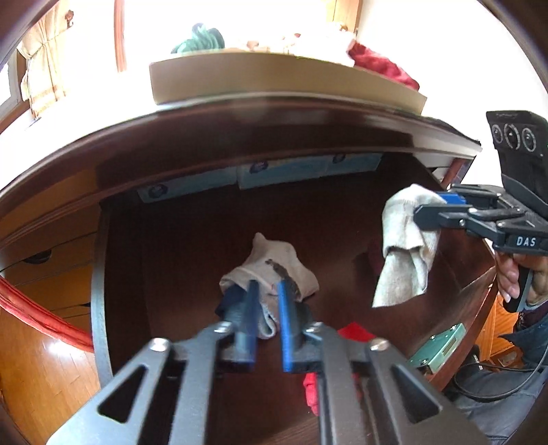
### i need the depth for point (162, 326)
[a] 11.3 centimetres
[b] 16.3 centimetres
[b] 16.3 centimetres

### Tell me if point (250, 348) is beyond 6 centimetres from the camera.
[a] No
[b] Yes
[b] Yes

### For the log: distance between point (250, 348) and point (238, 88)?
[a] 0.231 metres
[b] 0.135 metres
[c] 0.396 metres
[b] 0.135 metres

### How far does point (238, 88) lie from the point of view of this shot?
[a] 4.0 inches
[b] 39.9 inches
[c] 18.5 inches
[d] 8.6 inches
[a] 4.0 inches

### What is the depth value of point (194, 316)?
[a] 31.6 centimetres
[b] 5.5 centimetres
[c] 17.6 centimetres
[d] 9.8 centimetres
[c] 17.6 centimetres

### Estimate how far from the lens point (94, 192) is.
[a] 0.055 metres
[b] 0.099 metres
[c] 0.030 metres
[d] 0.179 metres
[b] 0.099 metres

